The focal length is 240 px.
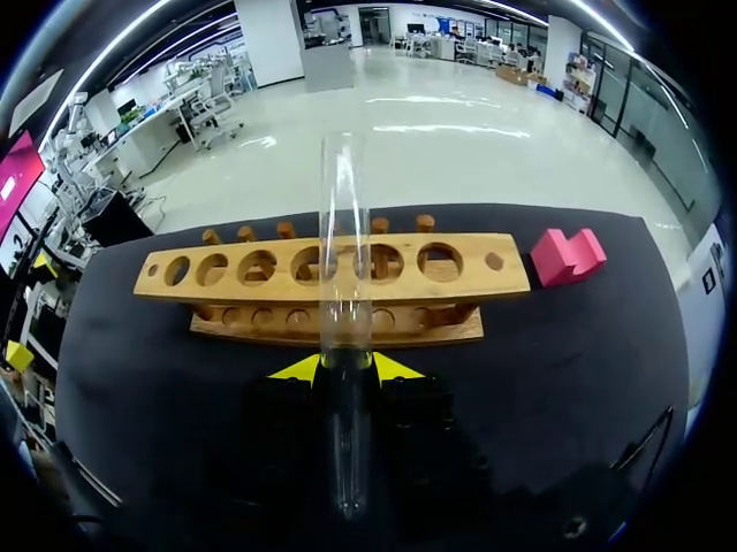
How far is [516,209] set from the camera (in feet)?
0.758

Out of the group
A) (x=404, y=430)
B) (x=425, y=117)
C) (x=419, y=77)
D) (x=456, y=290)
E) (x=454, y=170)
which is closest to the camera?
(x=404, y=430)

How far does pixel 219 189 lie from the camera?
1686 millimetres

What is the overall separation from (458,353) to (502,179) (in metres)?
1.860

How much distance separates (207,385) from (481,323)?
0.742 feet

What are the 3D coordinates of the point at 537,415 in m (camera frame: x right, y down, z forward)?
(0.140, 0.113, 0.119)

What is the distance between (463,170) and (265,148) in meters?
1.720

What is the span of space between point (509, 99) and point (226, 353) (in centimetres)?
460.4

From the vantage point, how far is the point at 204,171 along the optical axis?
6.258 ft

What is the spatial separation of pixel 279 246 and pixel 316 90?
3821mm

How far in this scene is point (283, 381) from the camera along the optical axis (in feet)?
0.255

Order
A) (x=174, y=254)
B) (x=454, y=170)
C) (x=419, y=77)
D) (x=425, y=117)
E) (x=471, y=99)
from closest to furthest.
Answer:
(x=174, y=254) → (x=454, y=170) → (x=425, y=117) → (x=471, y=99) → (x=419, y=77)

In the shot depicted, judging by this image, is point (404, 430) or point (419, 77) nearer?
point (404, 430)

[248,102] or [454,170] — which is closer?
[454,170]

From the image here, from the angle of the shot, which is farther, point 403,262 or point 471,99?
point 471,99

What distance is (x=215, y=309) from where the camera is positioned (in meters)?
0.180

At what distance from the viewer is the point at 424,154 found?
5.594 feet

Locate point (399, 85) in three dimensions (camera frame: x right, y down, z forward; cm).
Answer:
(66.3, -268.3, 279.5)

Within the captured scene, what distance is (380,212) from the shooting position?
24.1 centimetres

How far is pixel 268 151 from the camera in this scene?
1921mm

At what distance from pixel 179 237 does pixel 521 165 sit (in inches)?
91.67

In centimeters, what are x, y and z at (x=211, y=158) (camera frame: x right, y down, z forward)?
(-149.8, -115.8, 205.3)

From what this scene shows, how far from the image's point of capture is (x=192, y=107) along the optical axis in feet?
6.538
